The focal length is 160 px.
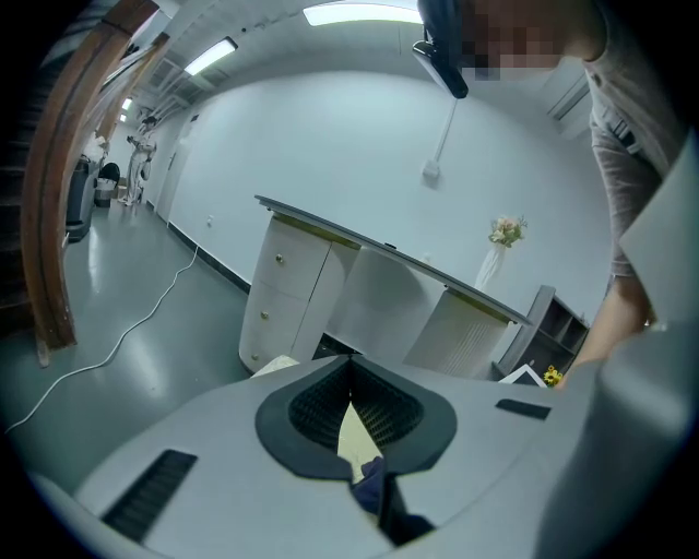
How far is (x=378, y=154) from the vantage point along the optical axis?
2.995 ft

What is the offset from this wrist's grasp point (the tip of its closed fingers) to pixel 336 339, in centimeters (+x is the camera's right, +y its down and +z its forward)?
(-9.1, 36.8, 97.4)

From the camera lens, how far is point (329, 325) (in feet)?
3.57

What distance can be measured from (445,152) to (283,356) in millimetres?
1320

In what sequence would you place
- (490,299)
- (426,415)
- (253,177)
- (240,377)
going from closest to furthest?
(426,415) → (490,299) → (240,377) → (253,177)

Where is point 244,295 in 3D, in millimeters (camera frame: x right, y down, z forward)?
(-853, 148, 1213)

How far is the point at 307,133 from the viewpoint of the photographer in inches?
39.90

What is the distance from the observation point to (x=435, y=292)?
89.9 cm

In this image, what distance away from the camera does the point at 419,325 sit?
3.079 feet

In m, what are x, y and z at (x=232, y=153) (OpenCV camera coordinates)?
(-1.167, -1.237, 1.216)

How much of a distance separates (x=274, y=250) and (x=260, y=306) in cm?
22.0

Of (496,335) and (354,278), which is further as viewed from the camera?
(354,278)

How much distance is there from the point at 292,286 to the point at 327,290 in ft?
0.42

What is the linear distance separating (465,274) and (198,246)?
7.867 feet

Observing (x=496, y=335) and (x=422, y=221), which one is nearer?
(x=496, y=335)

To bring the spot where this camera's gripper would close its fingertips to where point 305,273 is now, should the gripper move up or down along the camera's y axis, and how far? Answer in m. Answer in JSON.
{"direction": "up", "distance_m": 0.066}

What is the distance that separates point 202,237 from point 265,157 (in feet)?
3.50

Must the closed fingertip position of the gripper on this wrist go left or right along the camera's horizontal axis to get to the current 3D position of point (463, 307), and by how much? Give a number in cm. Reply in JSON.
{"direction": "right", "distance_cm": 38.6}

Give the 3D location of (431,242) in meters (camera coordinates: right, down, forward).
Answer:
(0.481, -0.200, 0.896)

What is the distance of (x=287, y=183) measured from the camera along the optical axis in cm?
108.4

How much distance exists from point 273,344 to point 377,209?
2.954ft

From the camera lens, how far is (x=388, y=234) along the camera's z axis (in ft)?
3.13

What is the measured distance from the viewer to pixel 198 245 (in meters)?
1.41

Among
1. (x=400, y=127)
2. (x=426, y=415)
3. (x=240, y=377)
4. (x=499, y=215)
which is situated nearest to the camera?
(x=426, y=415)

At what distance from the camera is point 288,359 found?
360 mm

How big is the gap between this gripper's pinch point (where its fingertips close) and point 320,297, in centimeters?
50.0

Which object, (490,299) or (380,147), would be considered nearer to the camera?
(490,299)
